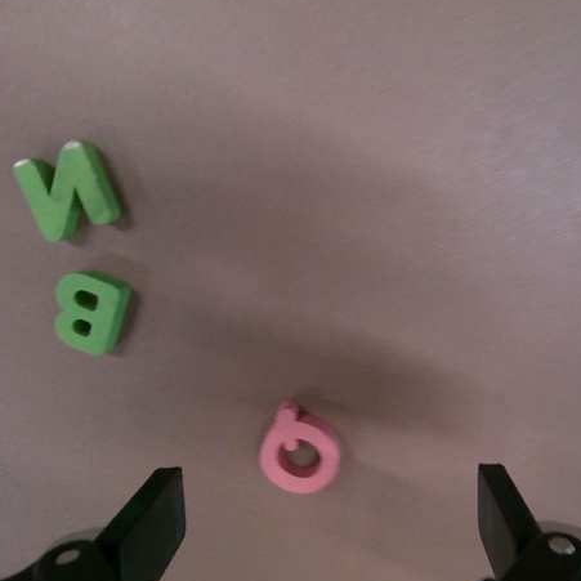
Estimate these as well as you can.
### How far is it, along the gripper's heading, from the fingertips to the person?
Person not found

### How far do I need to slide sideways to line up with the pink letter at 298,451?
Left: 1.6 centimeters

